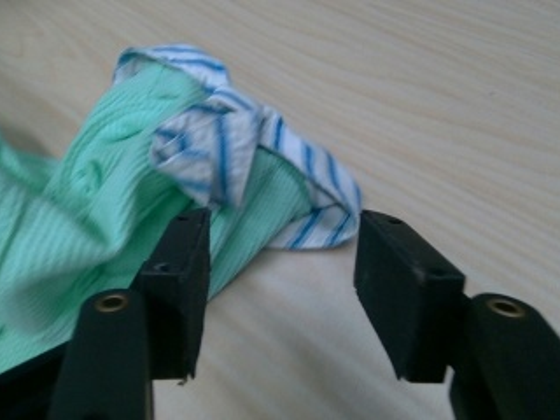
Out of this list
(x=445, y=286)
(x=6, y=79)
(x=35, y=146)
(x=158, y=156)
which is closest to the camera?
(x=445, y=286)

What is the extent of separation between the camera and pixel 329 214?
0.560 ft

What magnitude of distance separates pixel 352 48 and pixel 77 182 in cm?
17.7

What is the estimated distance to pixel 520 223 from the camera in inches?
6.94

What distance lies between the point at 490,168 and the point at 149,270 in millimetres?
177

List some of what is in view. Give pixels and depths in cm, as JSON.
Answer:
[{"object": "green fabric", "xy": [7, 237], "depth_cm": 11.5}]

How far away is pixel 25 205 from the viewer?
12.1 centimetres

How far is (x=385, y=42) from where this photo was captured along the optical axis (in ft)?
0.788

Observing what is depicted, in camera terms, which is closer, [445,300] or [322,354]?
[445,300]

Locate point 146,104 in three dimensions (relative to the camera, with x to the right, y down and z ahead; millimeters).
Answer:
(-61, -48, 168)

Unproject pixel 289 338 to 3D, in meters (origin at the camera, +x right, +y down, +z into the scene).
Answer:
(0.003, 0.050, 0.147)

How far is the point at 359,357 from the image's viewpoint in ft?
0.475

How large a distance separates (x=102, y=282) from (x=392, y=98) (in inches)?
6.86

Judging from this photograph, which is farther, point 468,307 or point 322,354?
point 322,354

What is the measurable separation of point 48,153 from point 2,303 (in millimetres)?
102

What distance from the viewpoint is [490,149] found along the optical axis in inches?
7.78

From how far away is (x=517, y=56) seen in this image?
9.22 inches

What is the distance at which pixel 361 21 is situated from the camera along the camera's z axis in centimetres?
25.1
